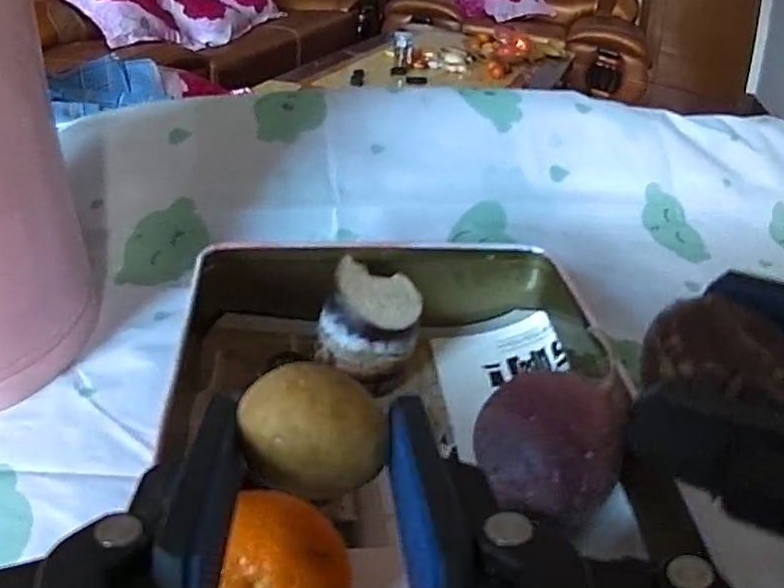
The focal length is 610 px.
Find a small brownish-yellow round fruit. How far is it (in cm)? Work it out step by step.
Position in the image: (312, 428)
Endpoints: (244, 452), (380, 407)
Span in pixels = √((380 − 244)² + (452 − 407)²) = 143 px
True span ≈ 2.7 cm
Distance = focal length × true span / span in pixels = 610 × 2.7 / 143 = 11.5 cm
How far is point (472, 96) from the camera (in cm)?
38.1
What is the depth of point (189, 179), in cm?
34.2
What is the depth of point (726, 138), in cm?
38.3
